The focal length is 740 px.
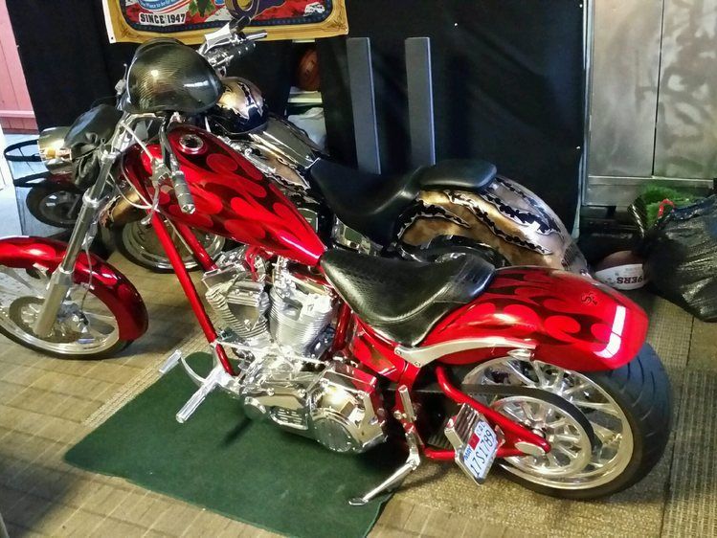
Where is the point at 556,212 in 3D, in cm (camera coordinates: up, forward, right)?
(21, 285, 76)

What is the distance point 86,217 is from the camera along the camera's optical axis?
1.95 meters

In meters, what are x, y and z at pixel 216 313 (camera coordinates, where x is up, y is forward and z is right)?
(-0.12, 1.94, -0.37)

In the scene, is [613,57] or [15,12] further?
[15,12]

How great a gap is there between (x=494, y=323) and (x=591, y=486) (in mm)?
511

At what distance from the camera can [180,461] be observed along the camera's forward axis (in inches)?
79.0

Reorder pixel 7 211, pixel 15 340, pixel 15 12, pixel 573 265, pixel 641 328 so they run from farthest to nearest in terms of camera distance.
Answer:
pixel 7 211 > pixel 15 12 > pixel 15 340 > pixel 573 265 > pixel 641 328

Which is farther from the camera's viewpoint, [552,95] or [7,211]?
[7,211]

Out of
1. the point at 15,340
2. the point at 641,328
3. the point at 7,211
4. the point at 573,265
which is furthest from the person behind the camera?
the point at 7,211

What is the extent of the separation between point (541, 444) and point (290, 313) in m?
0.66

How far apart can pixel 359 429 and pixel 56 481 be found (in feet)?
2.88

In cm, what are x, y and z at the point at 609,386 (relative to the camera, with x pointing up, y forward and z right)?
(-24, 152, 51)

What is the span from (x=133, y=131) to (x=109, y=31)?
163 cm

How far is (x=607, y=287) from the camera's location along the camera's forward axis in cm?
158

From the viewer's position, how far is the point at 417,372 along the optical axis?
168 centimetres

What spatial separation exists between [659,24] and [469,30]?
66 centimetres

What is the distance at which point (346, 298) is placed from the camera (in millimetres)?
1636

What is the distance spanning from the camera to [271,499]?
1.86 meters

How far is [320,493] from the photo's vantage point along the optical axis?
73.2 inches

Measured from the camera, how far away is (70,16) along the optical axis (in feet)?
10.8

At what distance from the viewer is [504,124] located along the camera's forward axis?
2759 mm

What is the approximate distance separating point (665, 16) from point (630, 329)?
5.26 feet

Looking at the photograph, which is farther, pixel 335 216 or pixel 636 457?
pixel 335 216
